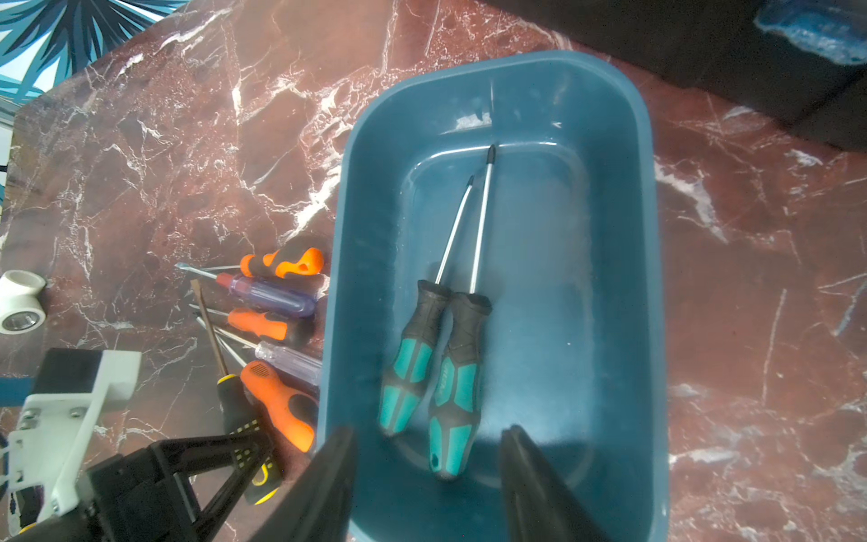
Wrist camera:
Want the orange handle located at (293, 409) closer to the image centre? Push it from which side, left or right?
(1) right
(2) left
-> (2) left
Which way does the orange handle located at (293, 409) travel if it's shoved outward, away from the photo's middle, left or right?
(1) left
(2) right
-> (1) left
In a top-to-bottom list of what's in the photo, would the orange-handled screwdriver located at (284, 262) be placed ahead of the teal-and-black handle located at (404, 377)?
(1) no
(2) yes
-> (2) yes
Shifting the gripper to the camera's right: is that moving closer to the orange screwdriver located at (293, 332)?
(1) no
(2) yes
-> (1) no
